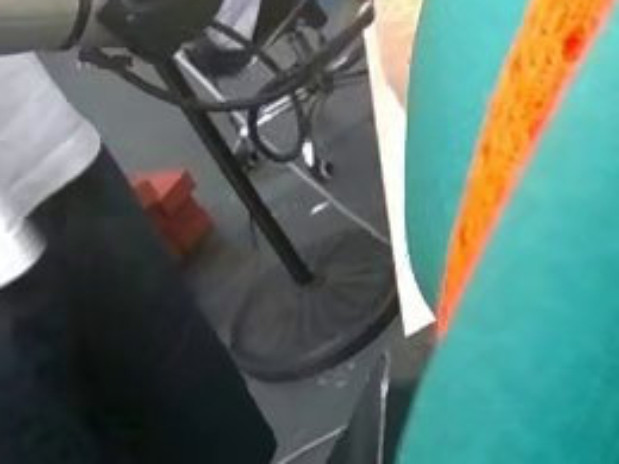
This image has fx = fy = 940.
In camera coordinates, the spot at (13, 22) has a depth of 0.379 metres.
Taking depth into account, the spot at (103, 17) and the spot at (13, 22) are 0.045 metres apart.
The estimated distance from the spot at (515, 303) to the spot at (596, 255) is 0.006 metres.
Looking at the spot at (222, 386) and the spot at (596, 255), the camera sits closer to the spot at (596, 255).
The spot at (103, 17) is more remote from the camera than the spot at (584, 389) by 0.365 metres.
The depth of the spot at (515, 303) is 0.052 metres.
